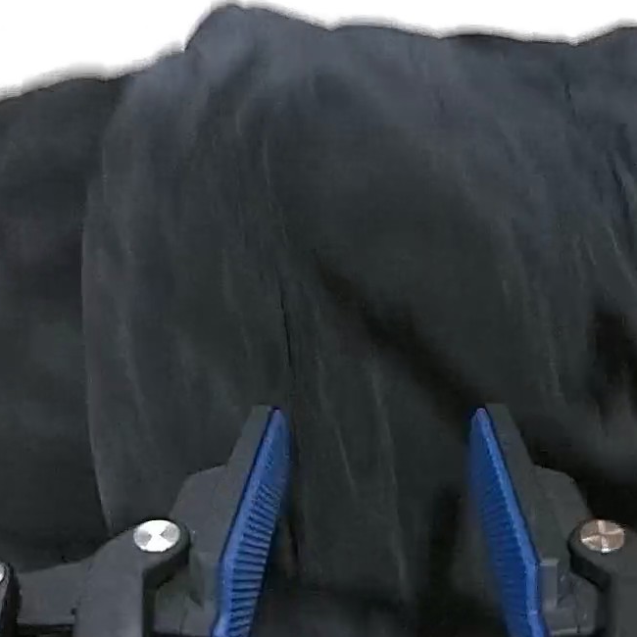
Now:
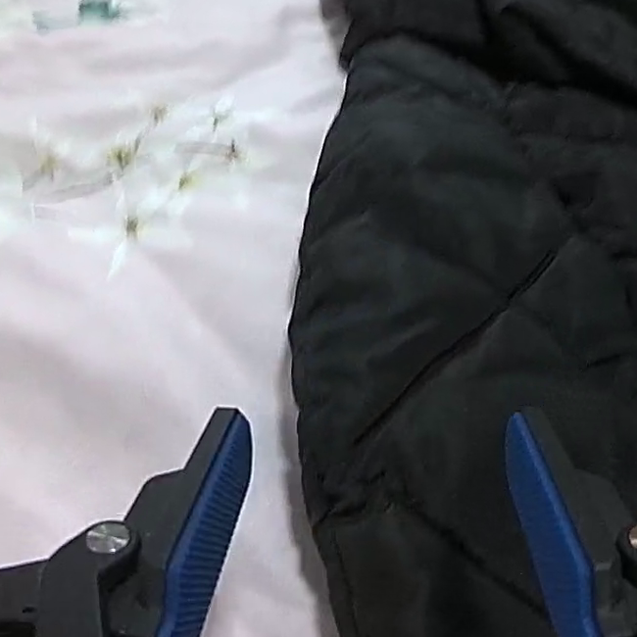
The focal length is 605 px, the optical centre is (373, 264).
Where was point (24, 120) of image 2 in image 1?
out of view
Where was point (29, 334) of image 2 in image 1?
out of view
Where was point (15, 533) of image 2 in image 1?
out of view
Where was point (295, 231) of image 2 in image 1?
out of view
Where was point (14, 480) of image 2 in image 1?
out of view
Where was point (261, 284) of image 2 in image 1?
out of view
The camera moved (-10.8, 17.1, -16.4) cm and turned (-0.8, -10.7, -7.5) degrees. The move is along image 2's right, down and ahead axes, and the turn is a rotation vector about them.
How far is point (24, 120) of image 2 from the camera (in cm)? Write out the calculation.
Same point in image 1: out of view, so can't triangulate
Estimated depth ≈ 25.8 cm
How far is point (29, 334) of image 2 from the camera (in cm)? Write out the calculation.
Same point in image 1: out of view, so can't triangulate
Estimated depth ≈ 19.4 cm
